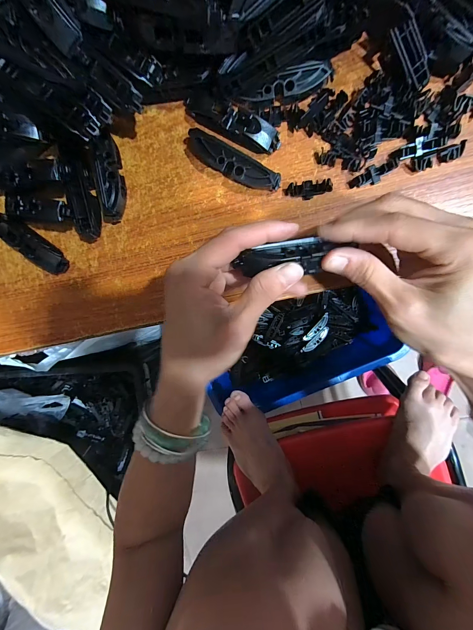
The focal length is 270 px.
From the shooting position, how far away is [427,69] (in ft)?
0.598

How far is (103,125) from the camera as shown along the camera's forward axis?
0.651 feet

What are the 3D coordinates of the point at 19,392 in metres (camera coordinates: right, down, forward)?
(-0.519, 0.185, 0.637)

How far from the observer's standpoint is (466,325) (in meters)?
0.144

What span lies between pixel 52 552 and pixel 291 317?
28.29 inches

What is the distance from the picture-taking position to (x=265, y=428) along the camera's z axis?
1.433 ft

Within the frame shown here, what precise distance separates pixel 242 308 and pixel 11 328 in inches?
9.90

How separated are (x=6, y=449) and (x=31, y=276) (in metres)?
0.475

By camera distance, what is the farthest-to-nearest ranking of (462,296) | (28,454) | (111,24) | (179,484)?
1. (28,454)
2. (179,484)
3. (111,24)
4. (462,296)

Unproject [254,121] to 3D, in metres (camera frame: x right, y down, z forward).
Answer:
(0.013, -0.143, 0.197)

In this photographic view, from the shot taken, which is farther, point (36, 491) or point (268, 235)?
point (36, 491)

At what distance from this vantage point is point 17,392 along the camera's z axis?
633 millimetres

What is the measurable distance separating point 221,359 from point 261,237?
0.076 metres

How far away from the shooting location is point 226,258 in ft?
0.513

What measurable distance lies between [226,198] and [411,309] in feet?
0.527

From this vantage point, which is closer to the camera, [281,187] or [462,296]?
[462,296]

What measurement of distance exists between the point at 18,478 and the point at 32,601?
0.225 metres

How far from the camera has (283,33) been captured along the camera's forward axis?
0.538 ft

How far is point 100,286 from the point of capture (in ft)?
0.807

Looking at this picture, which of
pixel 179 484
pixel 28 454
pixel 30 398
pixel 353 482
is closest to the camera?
pixel 179 484

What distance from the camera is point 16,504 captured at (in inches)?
22.22

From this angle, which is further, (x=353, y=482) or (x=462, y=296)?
(x=353, y=482)

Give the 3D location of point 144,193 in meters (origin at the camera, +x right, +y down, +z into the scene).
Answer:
(-0.080, -0.106, 0.231)
